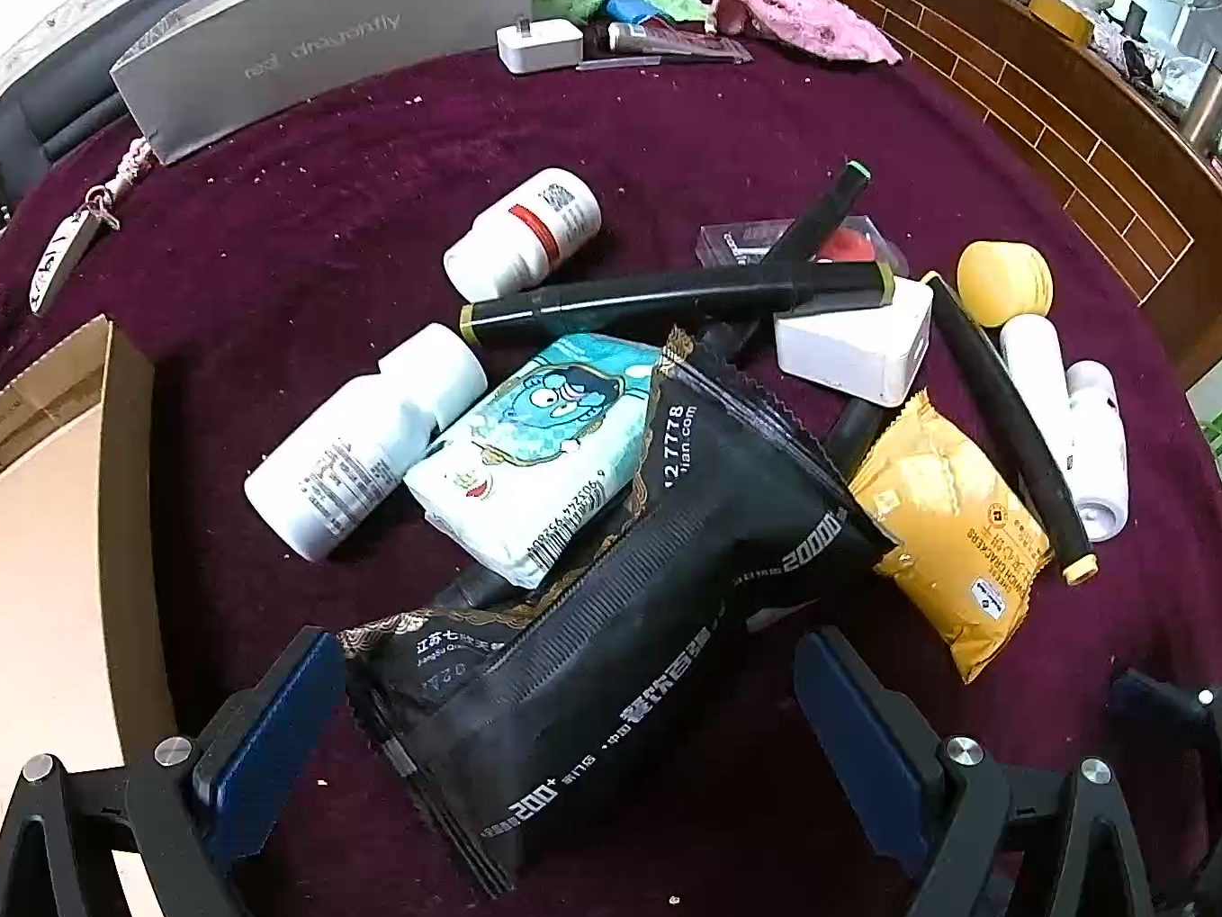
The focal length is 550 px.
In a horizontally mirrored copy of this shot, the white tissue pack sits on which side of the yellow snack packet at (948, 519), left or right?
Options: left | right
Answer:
right
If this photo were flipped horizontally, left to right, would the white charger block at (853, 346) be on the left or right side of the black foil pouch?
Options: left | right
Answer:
left
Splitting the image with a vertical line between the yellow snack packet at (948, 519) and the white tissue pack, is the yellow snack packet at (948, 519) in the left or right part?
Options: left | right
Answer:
right
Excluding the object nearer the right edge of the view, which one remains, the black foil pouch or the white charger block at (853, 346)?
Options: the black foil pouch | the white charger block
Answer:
the black foil pouch
